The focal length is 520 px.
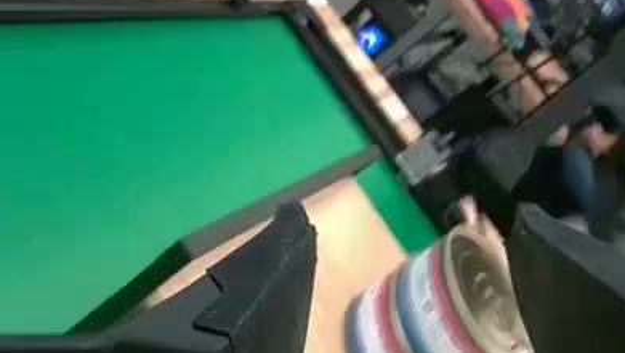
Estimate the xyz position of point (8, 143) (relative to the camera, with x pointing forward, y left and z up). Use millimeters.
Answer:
(415, 229, 26)

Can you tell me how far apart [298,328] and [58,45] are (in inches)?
19.28

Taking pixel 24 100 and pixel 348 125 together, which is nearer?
pixel 24 100

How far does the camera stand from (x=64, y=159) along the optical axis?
44.0 centimetres

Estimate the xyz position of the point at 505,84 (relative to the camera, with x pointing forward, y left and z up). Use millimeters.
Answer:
(1897, -737, 350)

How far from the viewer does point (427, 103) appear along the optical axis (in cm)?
278.2

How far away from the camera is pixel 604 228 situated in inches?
14.57

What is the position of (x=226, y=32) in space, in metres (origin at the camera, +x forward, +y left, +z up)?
(0.695, 0.113, 0.192)

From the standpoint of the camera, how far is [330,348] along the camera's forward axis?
30.1cm

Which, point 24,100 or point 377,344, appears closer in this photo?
point 377,344

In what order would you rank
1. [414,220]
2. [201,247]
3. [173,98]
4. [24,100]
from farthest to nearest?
1. [414,220]
2. [173,98]
3. [24,100]
4. [201,247]

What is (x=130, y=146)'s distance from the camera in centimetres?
49.1

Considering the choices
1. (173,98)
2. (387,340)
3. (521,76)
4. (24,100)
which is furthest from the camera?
(521,76)

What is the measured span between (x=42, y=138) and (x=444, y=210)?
54.1 cm

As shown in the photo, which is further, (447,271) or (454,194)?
(454,194)

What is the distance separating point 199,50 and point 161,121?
14.2 centimetres

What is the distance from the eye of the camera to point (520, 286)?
96 millimetres

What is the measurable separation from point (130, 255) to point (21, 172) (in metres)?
0.101

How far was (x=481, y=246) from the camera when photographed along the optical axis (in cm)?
30.0

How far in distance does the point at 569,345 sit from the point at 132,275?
15.50 inches

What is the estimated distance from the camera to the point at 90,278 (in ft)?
1.318

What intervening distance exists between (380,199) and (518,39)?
1.548 meters

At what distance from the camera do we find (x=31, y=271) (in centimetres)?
37.7
